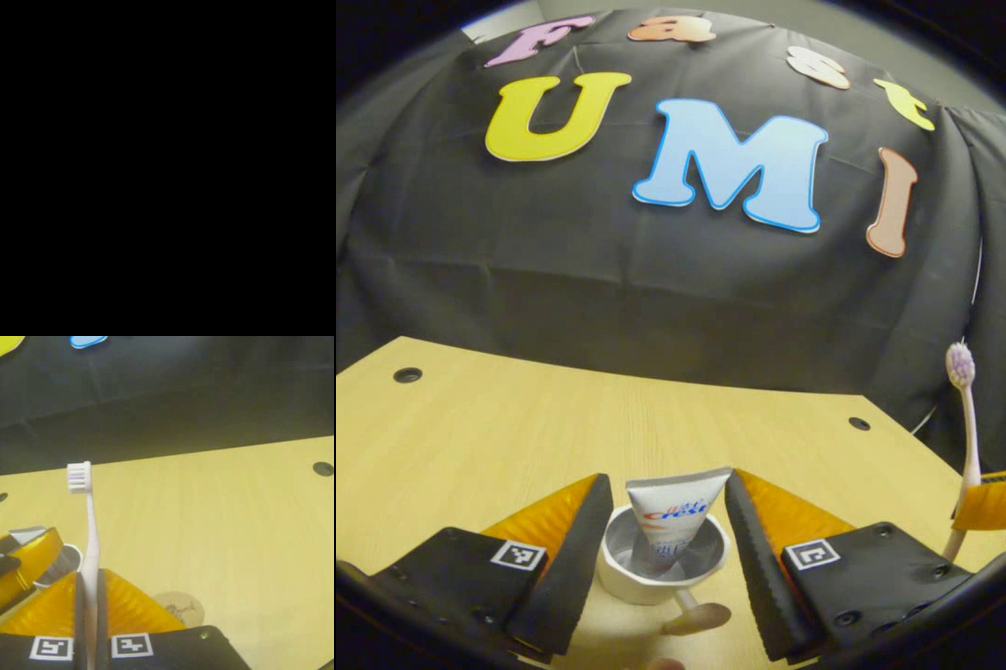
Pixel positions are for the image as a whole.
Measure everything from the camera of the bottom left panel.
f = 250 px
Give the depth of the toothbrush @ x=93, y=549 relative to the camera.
Around 6.1 in
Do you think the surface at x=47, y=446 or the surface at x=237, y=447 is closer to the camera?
The surface at x=237, y=447
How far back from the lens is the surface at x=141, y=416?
Around 23.0 in
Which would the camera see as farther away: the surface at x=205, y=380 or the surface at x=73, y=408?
The surface at x=73, y=408
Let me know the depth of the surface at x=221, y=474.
Around 20.6 in
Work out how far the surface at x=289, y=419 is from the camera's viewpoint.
Around 20.7 in
